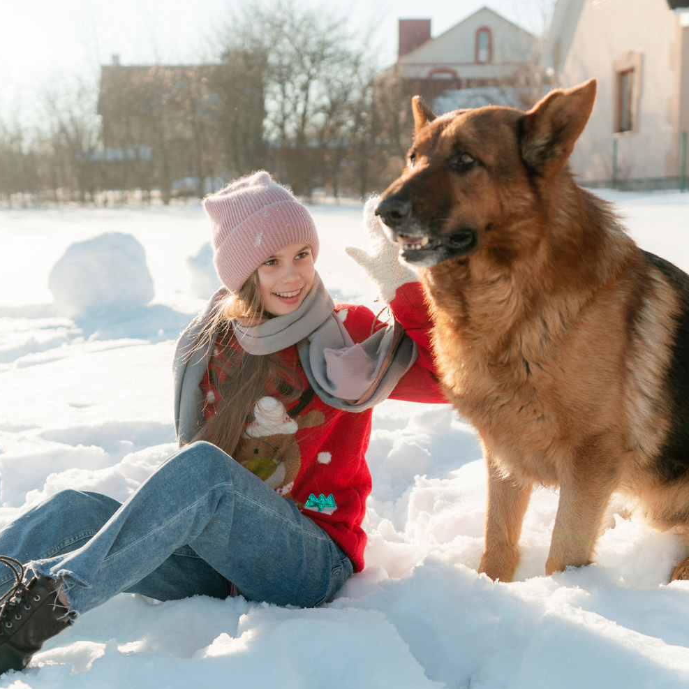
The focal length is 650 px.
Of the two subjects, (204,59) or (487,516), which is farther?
(204,59)

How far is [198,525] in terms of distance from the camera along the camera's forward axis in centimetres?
194

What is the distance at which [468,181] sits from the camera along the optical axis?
2.04 meters

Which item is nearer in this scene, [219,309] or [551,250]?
[551,250]

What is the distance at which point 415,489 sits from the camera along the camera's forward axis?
9.93 ft

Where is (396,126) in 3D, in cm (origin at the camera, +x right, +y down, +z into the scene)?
(196, -813, 2419)

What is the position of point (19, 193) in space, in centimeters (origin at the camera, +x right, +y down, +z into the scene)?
(-1429, -664, 2870)

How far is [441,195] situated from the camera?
2003 mm

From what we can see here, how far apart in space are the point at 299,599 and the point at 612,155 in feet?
57.7

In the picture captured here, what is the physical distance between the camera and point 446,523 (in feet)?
9.11

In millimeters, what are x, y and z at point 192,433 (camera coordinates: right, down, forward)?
(-557, 327, 2382)

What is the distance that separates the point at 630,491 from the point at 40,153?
99.5 feet

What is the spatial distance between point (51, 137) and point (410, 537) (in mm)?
29158

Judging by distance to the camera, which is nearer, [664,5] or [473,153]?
[473,153]

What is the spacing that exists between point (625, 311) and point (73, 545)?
1.93 meters

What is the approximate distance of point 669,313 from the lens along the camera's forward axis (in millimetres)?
2178

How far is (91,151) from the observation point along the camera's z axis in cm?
2689

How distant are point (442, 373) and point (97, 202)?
27615mm

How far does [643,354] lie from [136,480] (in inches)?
86.1

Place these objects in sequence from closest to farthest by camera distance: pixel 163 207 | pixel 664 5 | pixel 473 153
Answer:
pixel 473 153 → pixel 664 5 → pixel 163 207

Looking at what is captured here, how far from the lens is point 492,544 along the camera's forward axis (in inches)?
95.6

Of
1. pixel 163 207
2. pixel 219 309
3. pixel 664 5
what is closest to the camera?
pixel 219 309

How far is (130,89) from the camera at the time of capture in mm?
26005
